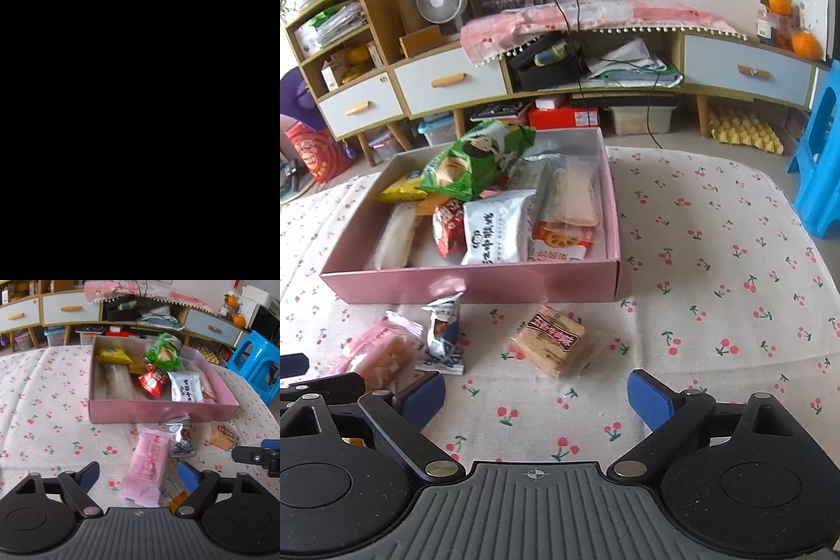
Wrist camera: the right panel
Farther one, the point at 368,82 or the tan cracker pack at 552,339?
Between the point at 368,82 and the tan cracker pack at 552,339, the greater distance from the camera belongs to the point at 368,82.
What's the straight distance from the point at 680,113 over to the tan cracker pack at 552,339?
Taking depth into account, the point at 680,113 and the tan cracker pack at 552,339 are 112.8 centimeters apart.
nearer the camera? the point at 587,239 or the point at 680,113
For the point at 587,239 versus the point at 680,113, closer to the camera is the point at 587,239.
Does the point at 699,292 lie beyond 10 centimeters of the camera?
yes
